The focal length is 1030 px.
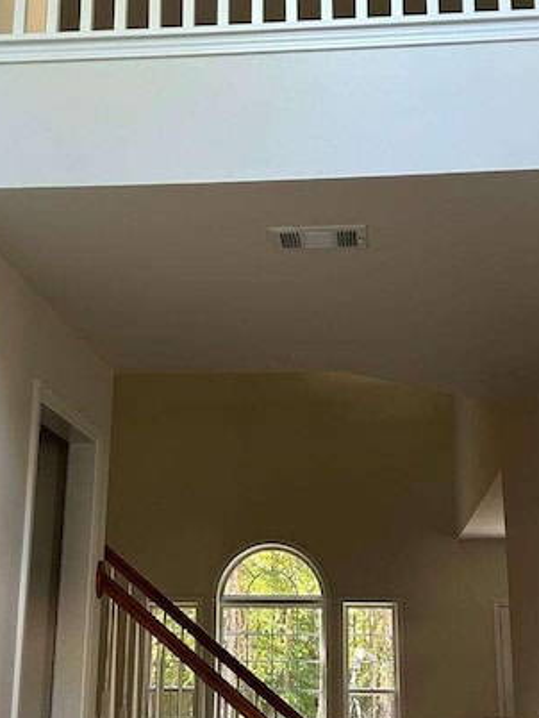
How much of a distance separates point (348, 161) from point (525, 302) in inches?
47.4

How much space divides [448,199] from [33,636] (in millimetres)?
2474

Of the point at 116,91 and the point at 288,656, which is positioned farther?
the point at 288,656

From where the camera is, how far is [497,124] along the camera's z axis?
256cm

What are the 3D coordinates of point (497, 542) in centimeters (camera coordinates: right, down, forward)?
(216, 173, 988)

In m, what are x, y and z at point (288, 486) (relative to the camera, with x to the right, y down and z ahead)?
(0.18, 1.23, 10.07)

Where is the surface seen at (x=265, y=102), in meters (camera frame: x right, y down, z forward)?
(-0.01, -0.66, 2.65)

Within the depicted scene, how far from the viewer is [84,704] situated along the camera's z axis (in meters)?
4.05

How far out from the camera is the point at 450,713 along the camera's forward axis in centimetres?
957

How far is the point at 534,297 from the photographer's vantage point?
346cm

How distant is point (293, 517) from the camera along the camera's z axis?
10.0 meters

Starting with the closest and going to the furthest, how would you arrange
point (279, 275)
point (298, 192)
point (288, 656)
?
point (298, 192)
point (279, 275)
point (288, 656)

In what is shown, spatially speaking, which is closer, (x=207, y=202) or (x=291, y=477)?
(x=207, y=202)

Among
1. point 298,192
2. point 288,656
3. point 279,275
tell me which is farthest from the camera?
point 288,656

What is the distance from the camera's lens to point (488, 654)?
966cm

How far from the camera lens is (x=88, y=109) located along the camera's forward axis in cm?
269

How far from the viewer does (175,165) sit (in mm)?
2625

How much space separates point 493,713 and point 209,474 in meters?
3.41

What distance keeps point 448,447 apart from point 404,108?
25.5 ft

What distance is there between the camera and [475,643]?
970cm

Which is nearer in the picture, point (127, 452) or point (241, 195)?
point (241, 195)

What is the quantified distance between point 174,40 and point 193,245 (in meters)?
0.61

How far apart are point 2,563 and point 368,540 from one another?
7.16 m
